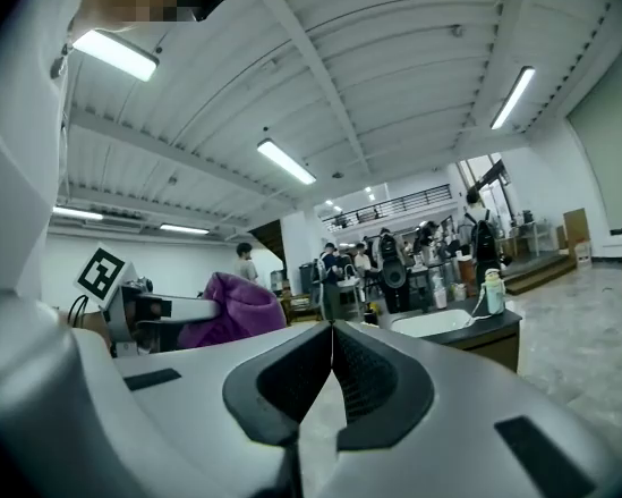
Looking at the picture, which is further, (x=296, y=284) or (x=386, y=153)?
(x=296, y=284)

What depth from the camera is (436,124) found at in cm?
181.9

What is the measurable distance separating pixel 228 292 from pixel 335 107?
1.950 metres

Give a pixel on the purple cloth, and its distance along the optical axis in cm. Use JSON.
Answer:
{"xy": [237, 306], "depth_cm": 20.2}

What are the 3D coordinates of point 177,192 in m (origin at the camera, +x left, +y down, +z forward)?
(2.443, -0.978, 2.655)

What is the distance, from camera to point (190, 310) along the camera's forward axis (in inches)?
7.15

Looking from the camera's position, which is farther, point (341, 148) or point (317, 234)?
point (317, 234)

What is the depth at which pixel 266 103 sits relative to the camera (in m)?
1.438

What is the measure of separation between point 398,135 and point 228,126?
2380 millimetres

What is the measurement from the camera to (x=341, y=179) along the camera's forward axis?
3462 millimetres

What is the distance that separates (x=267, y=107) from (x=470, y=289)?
397.7 centimetres

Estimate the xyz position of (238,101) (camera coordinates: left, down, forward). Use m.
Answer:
(0.768, -1.447, 1.337)

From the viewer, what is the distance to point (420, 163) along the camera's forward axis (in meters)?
2.731

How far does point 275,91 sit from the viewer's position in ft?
4.275

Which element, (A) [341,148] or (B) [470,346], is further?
(A) [341,148]

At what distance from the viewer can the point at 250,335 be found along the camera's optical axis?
0.204 metres

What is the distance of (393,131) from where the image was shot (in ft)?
6.629

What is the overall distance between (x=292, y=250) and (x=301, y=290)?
3.420 feet
